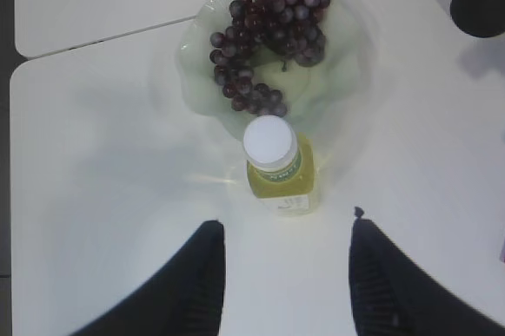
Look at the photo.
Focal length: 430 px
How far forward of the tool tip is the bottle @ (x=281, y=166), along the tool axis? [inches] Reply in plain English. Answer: To be level with the bottle @ (x=281, y=166), the gripper must still advance 7.6in.
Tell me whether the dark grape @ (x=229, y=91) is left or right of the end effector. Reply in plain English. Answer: With the gripper as reference, the dark grape @ (x=229, y=91) sits to the left.
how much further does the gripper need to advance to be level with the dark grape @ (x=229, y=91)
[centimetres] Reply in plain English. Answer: The dark grape @ (x=229, y=91) lies ahead of the gripper tips, along the gripper axis, by 41.8cm.
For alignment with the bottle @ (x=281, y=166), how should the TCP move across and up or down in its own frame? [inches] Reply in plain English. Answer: Aligning the claw with the bottle @ (x=281, y=166) in the gripper's own frame takes 0.1in to the left and 2.5in down.
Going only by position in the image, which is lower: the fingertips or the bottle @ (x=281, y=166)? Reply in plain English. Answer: The fingertips are lower in the image.
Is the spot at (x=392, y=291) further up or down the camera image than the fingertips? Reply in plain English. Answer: In the camera image, the spot at (x=392, y=291) appears further down.
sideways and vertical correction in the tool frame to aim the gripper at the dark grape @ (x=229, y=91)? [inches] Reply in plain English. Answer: To line the gripper up with the dark grape @ (x=229, y=91) in its own frame, it should move 2.7in to the left and 2.5in down.
